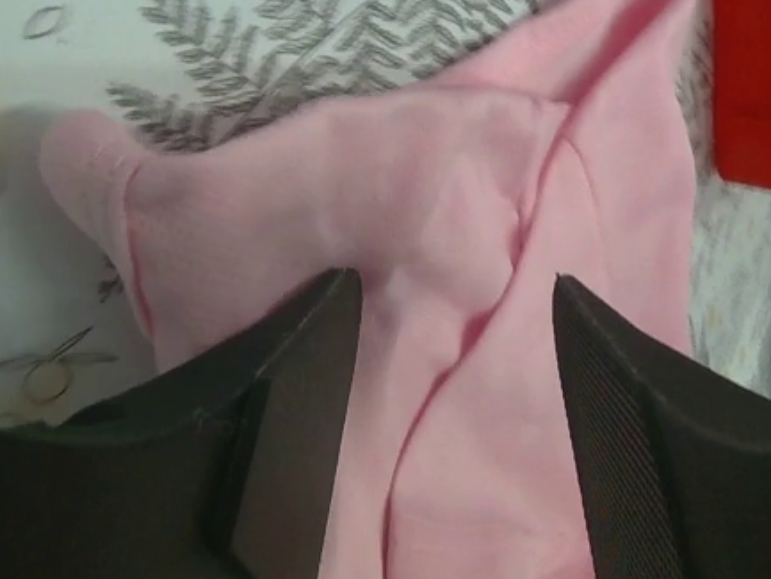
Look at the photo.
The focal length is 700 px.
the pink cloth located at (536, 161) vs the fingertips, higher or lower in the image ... higher
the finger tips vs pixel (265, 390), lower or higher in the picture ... higher
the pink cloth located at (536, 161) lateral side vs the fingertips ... right
